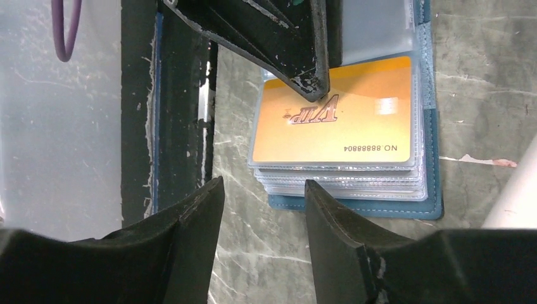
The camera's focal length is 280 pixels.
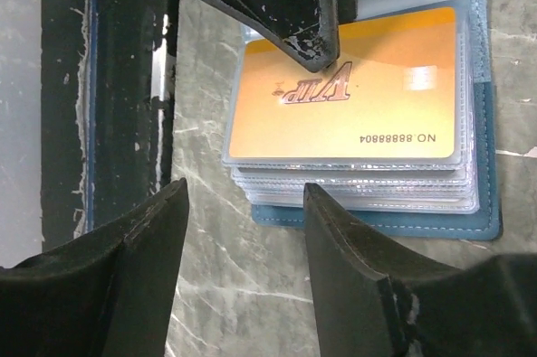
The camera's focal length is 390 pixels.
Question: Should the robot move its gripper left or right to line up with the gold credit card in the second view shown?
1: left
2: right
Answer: 2

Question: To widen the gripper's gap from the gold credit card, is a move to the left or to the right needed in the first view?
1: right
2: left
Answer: 2

